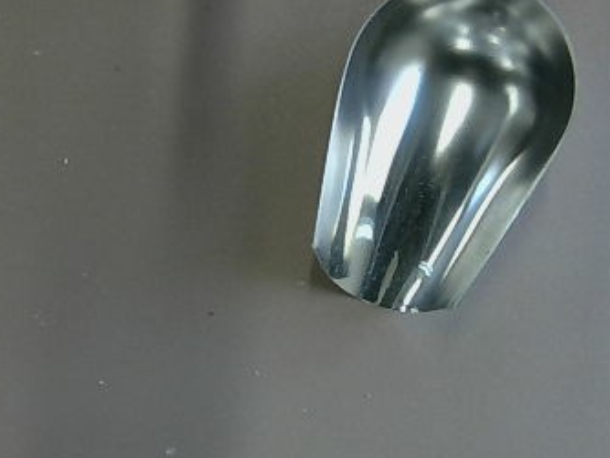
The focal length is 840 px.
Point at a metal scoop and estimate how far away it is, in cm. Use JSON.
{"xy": [442, 159], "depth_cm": 38.0}
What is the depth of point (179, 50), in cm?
40.2
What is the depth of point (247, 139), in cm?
39.6
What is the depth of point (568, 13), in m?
0.41
